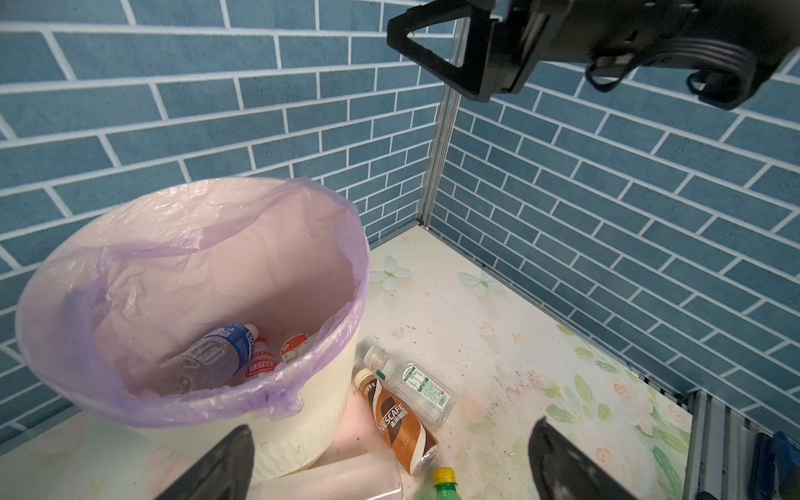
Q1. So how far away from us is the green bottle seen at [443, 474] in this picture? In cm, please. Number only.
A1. 38.3

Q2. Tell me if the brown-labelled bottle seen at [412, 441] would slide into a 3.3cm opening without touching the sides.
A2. Nope

